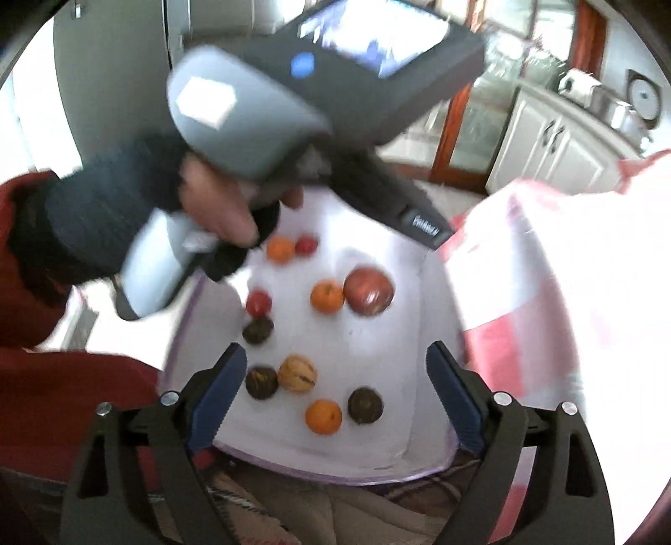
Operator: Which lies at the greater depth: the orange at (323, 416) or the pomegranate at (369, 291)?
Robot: pomegranate
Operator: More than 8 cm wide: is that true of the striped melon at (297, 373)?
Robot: no
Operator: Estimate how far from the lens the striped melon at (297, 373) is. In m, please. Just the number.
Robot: 0.287
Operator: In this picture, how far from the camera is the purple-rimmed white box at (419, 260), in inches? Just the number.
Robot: 14.5
